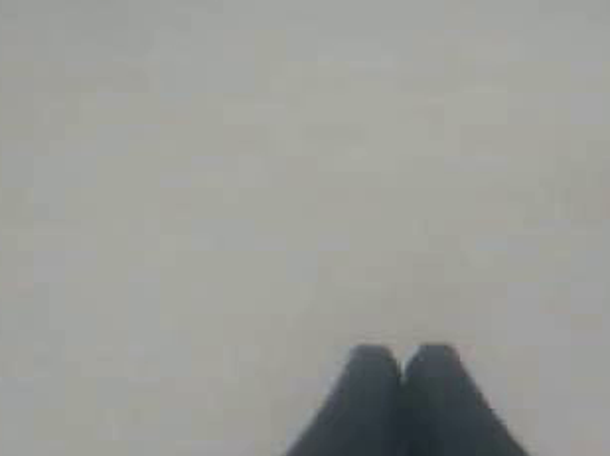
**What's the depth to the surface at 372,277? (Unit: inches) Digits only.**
16.6

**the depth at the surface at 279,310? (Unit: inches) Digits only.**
16.1

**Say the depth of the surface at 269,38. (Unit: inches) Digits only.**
24.0

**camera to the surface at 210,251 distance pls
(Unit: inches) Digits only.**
17.4

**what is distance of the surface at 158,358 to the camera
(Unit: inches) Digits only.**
15.4

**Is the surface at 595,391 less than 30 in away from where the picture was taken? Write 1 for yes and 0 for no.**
1

